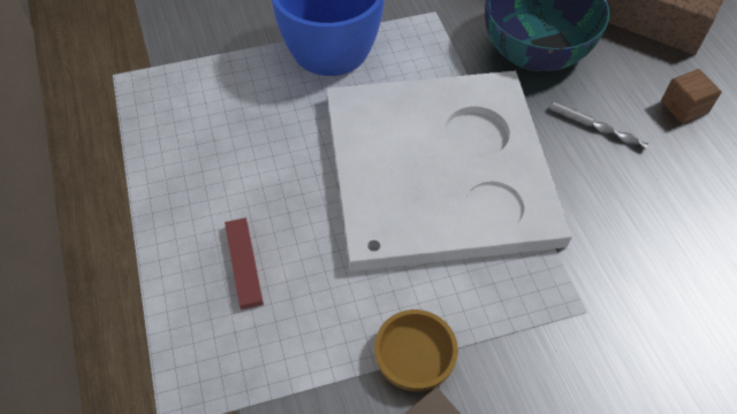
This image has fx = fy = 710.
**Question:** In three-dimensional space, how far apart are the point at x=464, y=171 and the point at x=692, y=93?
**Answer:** 8 inches

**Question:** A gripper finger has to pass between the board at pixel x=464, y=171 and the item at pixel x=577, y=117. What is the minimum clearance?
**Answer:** 1 inch

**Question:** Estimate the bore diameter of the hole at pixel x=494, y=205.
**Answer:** 2 inches

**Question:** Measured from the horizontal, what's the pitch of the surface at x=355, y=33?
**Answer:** 86 deg

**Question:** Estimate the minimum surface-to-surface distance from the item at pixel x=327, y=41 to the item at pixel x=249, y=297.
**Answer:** 6 inches

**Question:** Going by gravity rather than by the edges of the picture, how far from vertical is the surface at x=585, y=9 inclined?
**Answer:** 20 deg

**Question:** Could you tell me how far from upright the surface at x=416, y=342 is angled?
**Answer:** 90 deg

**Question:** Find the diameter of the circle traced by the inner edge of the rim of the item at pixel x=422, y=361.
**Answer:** 2 inches

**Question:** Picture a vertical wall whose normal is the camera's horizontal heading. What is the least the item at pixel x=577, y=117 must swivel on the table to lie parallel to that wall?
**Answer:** 31 deg

